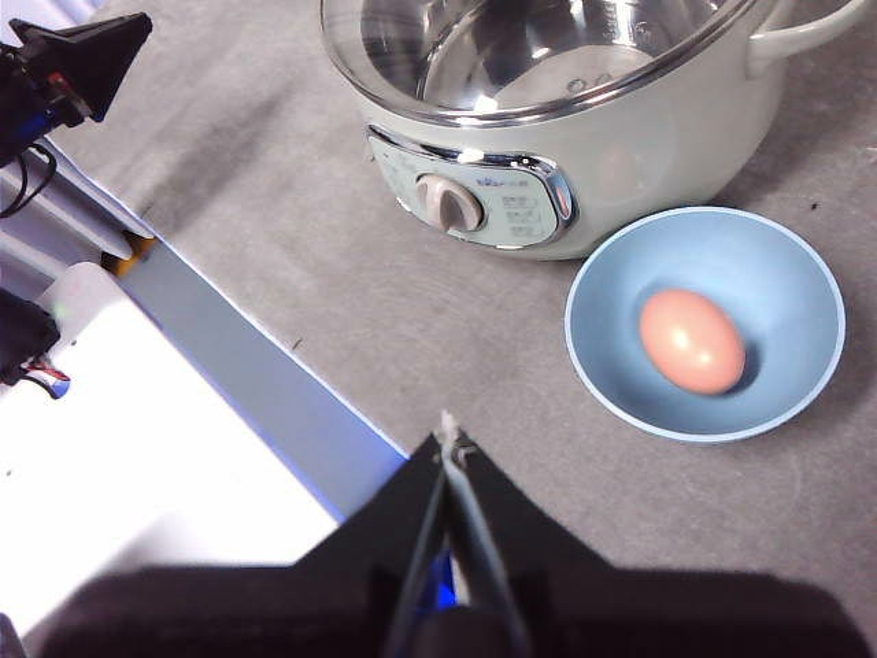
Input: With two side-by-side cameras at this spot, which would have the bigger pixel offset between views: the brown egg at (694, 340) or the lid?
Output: The brown egg.
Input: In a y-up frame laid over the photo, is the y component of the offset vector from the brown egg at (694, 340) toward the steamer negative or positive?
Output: Positive.
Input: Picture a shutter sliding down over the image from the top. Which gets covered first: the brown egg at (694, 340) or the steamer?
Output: The steamer.
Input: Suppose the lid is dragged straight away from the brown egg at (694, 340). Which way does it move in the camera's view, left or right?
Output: Left.
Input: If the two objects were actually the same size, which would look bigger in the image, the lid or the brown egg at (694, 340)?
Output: The brown egg.
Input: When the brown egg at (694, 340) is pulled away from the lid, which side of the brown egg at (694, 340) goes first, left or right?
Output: Right.
